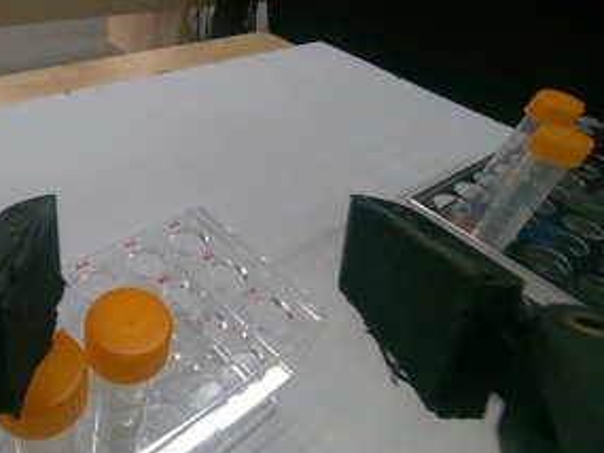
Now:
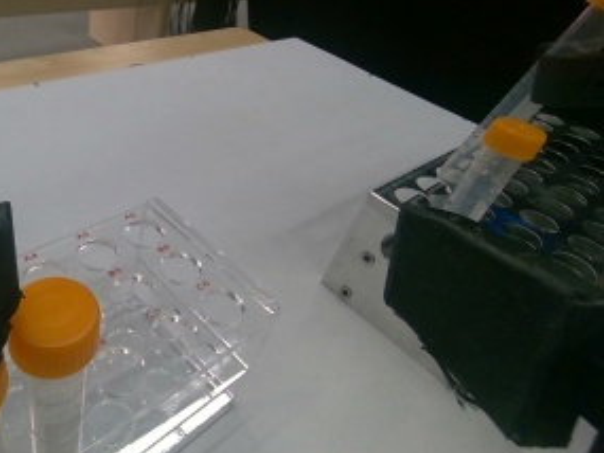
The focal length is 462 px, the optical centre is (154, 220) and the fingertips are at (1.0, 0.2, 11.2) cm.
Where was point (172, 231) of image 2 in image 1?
[216, 239]
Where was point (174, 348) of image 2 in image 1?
[218, 353]
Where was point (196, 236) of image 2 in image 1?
[239, 243]
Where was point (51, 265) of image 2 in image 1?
[101, 273]
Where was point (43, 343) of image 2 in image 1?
[118, 350]
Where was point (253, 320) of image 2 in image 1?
[300, 327]
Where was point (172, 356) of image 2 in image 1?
[219, 361]
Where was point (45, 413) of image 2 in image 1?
[113, 416]
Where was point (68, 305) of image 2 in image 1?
[143, 315]
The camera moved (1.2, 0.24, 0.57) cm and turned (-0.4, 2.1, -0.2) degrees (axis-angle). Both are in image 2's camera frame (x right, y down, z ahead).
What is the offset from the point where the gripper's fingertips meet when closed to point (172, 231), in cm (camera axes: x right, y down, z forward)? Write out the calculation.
Same point in image 1: (216, 239)
Lens distortion: small
With the camera's turn undone = (216, 239) rotated by (0.4, -2.1, 0.2) degrees = (199, 236)
Parallax in x = 199 - 172 = 27 px
Pixels from centre = 199 - 154 = 45 px
Depth = (focal length * move right - pixels from centre * move ahead) / parallax = (462 * 1.2 - 45 * 0.57) / 27 = (554.4 - 25.65) / 27 = 528.75 / 27 = 19.6 cm
Right of the camera = (x - centre x) * depth / focal length = (172 - 154) * 19.6 / 462 = 0.8 cm
Down from the camera = (y - centre y) * depth / focal length = (231 - 220) * 19.6 / 462 = 0.5 cm
Offset = (right, down, depth) - fingertips = (0.8, 0.5, 19.6) - (1.0, 0.2, 11.2) = (-0.2, 0.3, 8.4) cm
Between the fingers? no
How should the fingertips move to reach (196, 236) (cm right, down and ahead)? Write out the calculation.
Same point in image 1: (239, 243)
Lens distortion: small
With the camera's turn undone = (239, 243) rotated by (0.4, -2.1, 0.2) degrees = (222, 240)
Parallax in x = 222 - 196 = 26 px
Pixels from centre = 222 - 154 = 68 px
Depth = (focal length * move right - pixels from centre * move ahead) / parallax = (462 * 1.2 - 68 * 0.57) / 26 = (554.4 - 38.76) / 26 = 515.64 / 26 = 19.8 cm
Right of the camera = (x - centre x) * depth / focal length = (196 - 154) * 19.8 / 462 = 1.8 cm
Down from the camera = (y - centre y) * depth / focal length = (236 - 220) * 19.8 / 462 = 0.7 cm
Offset = (right, down, depth) - fingertips = (1.8, 0.7, 19.8) - (1.0, 0.2, 11.2) = (0.8, 0.5, 8.6) cm
Between the fingers? no
